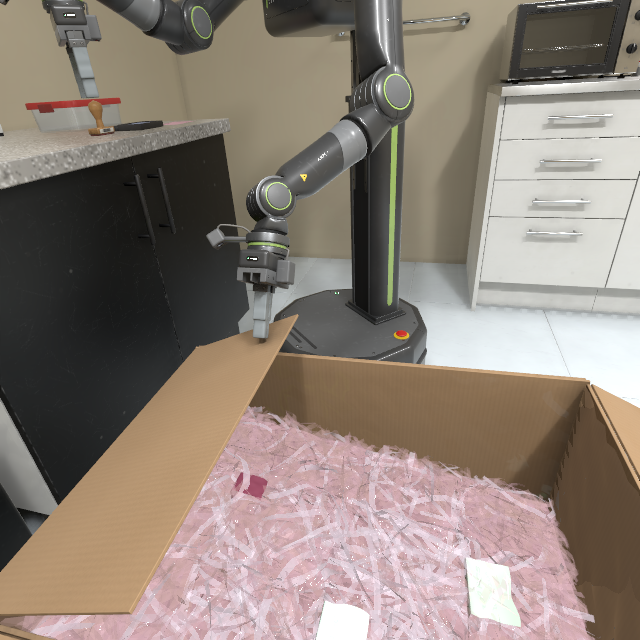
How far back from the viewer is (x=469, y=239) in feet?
7.70

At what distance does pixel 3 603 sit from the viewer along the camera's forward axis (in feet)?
1.30

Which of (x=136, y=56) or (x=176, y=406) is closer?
(x=176, y=406)

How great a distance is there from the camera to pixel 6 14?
140.5 cm

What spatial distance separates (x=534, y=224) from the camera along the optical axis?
170.5 centimetres

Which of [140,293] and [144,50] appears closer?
[140,293]

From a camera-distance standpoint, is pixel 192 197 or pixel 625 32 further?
pixel 625 32

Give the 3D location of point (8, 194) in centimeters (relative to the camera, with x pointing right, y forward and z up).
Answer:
(-54.0, 73.4, 21.8)

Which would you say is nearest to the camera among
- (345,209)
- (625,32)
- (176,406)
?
(176,406)

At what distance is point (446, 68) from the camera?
2.01 metres

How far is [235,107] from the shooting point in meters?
2.34

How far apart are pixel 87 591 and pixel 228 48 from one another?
2494mm

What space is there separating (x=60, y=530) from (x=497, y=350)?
155.8 cm

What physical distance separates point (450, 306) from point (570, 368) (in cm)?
60.0

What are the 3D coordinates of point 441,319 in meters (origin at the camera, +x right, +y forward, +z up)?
(0.547, 1.903, 0.002)

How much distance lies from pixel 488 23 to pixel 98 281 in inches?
78.61

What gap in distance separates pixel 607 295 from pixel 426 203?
0.99 meters

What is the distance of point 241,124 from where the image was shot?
238.1 centimetres

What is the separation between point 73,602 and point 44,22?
1.94 meters

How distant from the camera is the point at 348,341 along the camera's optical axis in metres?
1.30

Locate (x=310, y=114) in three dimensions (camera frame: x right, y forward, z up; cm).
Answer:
(-5.1, 226.3, 110.0)

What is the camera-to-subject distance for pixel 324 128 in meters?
2.28

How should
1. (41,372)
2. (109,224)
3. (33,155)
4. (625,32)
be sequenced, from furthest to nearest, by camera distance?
1. (625,32)
2. (109,224)
3. (41,372)
4. (33,155)
